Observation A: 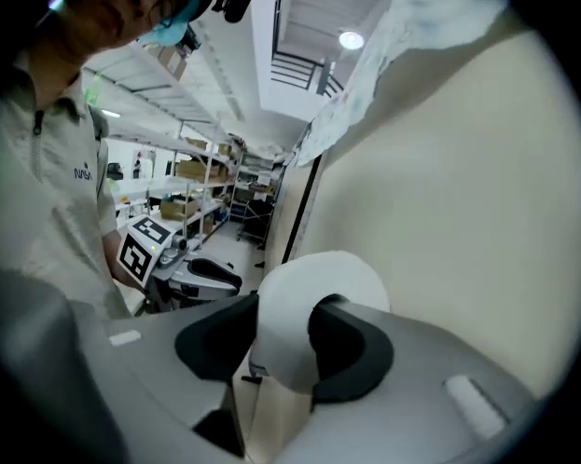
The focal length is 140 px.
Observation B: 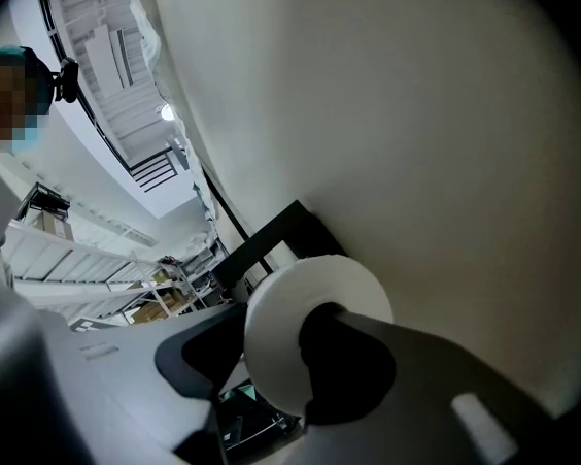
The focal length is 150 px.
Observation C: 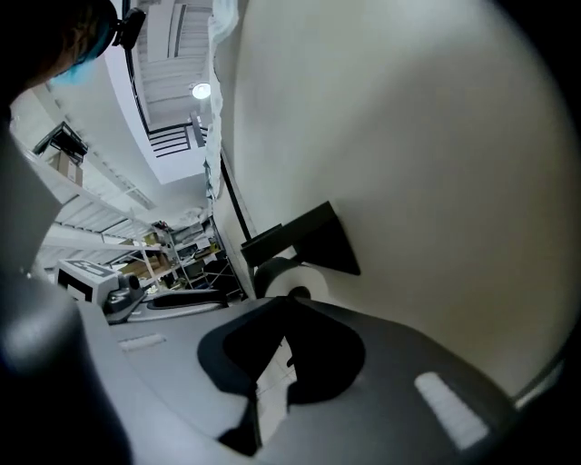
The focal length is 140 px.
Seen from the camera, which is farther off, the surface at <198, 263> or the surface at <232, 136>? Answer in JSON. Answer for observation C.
{"answer": "surface at <198, 263>"}
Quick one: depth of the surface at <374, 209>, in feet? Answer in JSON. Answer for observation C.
{"answer_ft": 0.3}
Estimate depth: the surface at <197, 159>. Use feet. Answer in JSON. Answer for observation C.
{"answer_ft": 7.0}
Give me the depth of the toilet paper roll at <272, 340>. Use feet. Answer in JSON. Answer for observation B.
{"answer_ft": 0.2}
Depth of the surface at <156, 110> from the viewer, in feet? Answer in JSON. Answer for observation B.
{"answer_ft": 7.9}
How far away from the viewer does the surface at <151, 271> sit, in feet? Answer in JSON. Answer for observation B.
{"answer_ft": 6.1}
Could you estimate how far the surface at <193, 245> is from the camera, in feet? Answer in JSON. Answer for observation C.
{"answer_ft": 9.4}
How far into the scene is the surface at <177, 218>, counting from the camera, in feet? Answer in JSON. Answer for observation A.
{"answer_ft": 4.3}
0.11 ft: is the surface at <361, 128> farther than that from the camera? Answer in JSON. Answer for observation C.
{"answer": true}
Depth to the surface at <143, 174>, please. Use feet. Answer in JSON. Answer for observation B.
{"answer_ft": 7.3}
